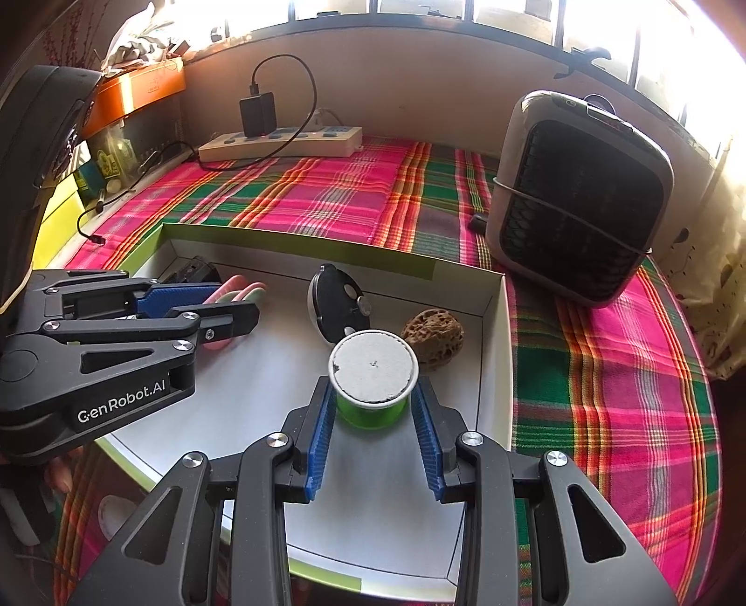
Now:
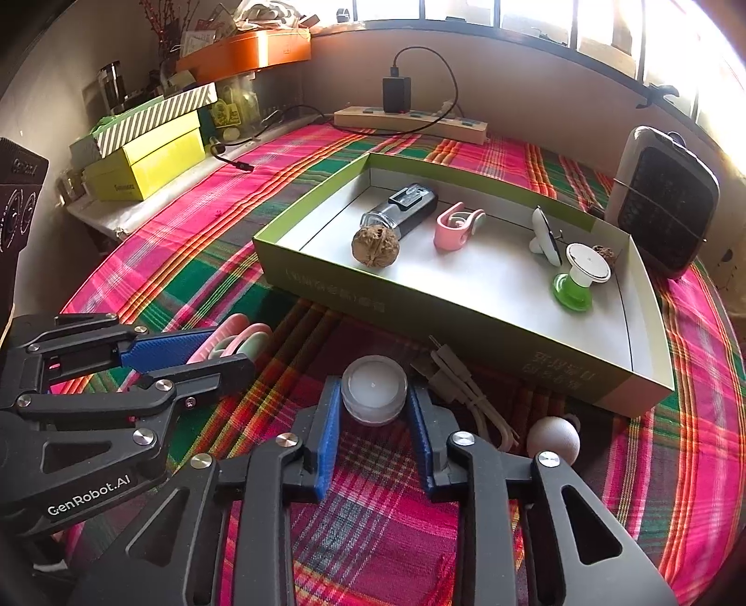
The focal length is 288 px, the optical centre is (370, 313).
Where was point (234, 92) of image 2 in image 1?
[110, 142]
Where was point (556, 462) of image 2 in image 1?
on the gripper
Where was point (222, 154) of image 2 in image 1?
[96, 218]
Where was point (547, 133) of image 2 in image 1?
[441, 126]
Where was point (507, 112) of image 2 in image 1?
[389, 109]
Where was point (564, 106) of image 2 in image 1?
[460, 91]
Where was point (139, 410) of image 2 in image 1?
on the gripper
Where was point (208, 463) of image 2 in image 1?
on the gripper
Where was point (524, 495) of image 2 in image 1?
on the gripper
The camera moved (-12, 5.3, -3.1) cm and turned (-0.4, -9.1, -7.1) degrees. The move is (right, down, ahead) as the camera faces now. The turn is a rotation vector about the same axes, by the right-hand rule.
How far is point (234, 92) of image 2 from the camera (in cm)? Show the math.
Same point in image 1: (110, 142)
Lens distortion: too large to triangulate
Depth by eye ~ 36.7 cm
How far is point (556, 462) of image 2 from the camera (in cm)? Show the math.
Same point in image 1: it moves with the camera, so can't triangulate
Depth by eye ~ 6.1 cm
